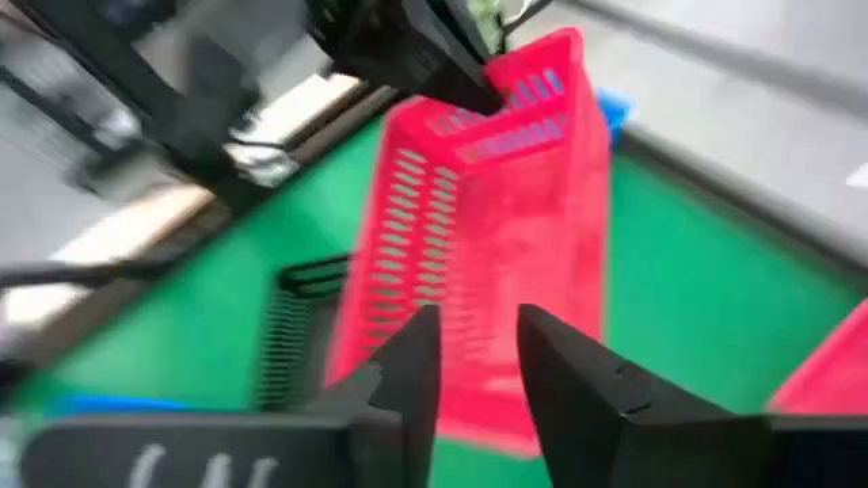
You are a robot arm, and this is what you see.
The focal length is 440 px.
Of the red-pink plastic basket at column 483, row 237 and the black basket at column 308, row 283, the one with less distance to the fingertips is the red-pink plastic basket.
